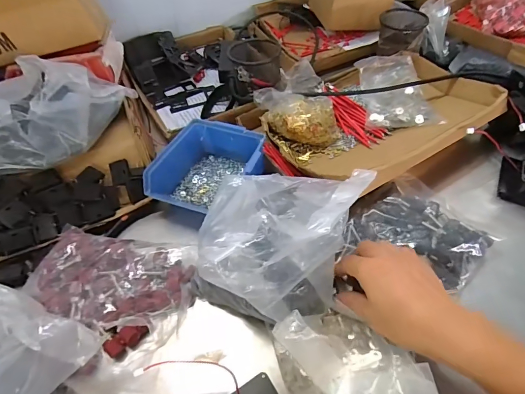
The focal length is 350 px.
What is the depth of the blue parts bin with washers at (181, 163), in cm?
49.0
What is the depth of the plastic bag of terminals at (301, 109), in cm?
56.2
